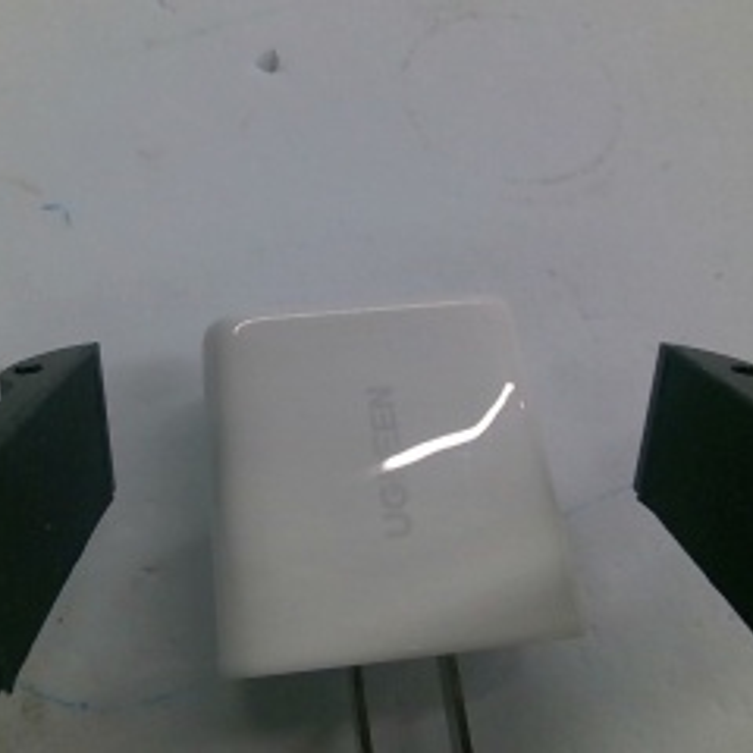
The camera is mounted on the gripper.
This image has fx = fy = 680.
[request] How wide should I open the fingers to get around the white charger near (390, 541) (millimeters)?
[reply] 42 mm
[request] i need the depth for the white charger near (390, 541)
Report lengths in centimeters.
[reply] 8.4 cm
